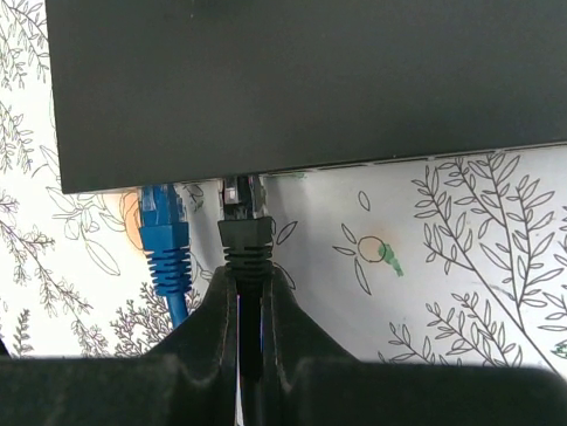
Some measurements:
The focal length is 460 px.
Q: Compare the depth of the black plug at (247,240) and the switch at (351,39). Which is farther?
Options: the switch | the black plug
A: the black plug
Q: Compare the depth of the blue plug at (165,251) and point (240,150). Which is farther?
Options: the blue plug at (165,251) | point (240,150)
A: the blue plug at (165,251)
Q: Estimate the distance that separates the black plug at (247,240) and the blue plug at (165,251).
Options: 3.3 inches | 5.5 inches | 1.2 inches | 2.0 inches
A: 1.2 inches
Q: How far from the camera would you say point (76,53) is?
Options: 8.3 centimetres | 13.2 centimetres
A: 13.2 centimetres
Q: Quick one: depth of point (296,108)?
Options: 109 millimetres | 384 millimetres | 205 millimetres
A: 109 millimetres
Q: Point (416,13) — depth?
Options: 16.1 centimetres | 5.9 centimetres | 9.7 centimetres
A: 9.7 centimetres
